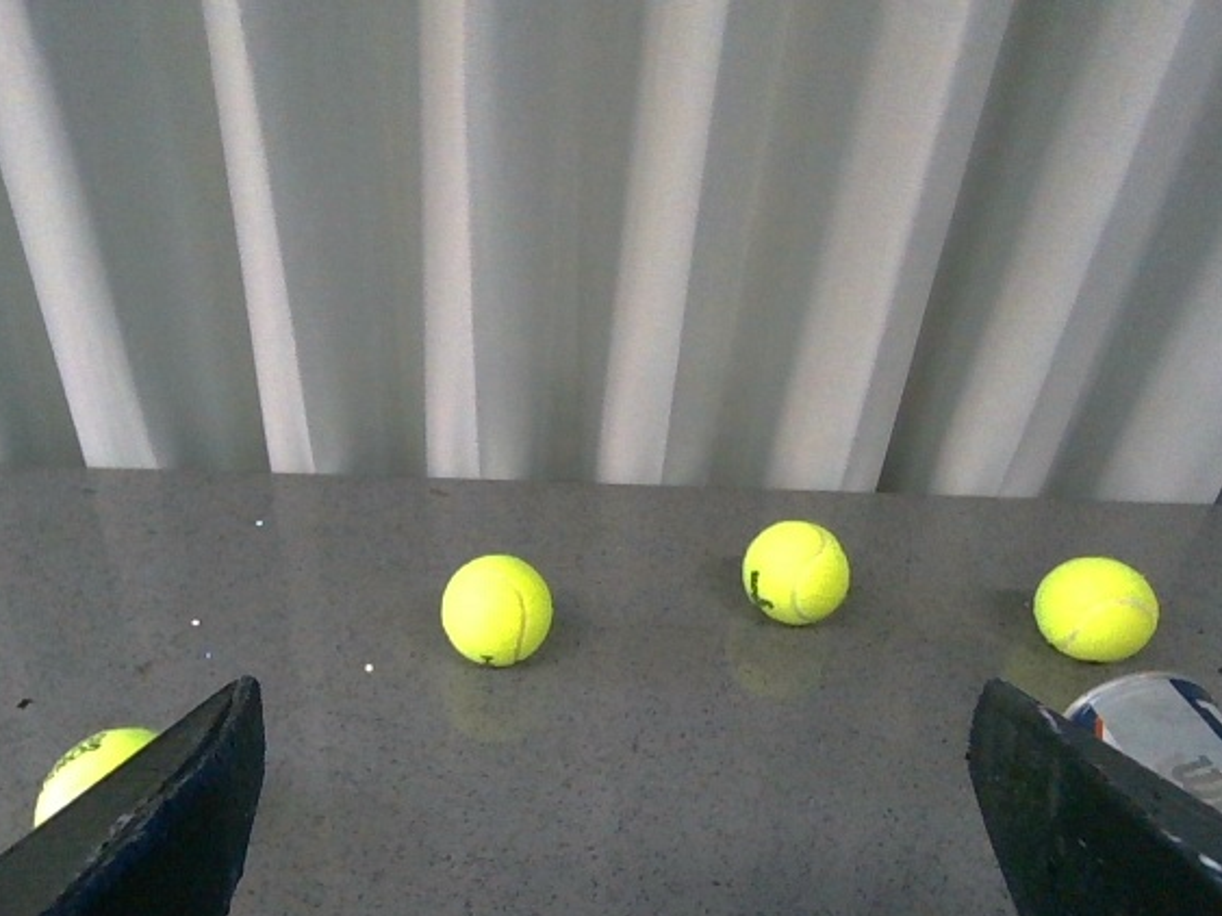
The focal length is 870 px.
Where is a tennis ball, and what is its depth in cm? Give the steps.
Location: (1092, 606)
Edge pixels: (1096, 558), (1096, 660)
Apparent size = 660 - 558 = 102 px
Physical size ≈ 6.5 cm
Distance = focal length · physical size / apparent size = 870 · 6.5 / 102 = 55.4 cm
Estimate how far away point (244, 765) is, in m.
0.095
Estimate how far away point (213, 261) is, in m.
0.659
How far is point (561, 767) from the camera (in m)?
0.464
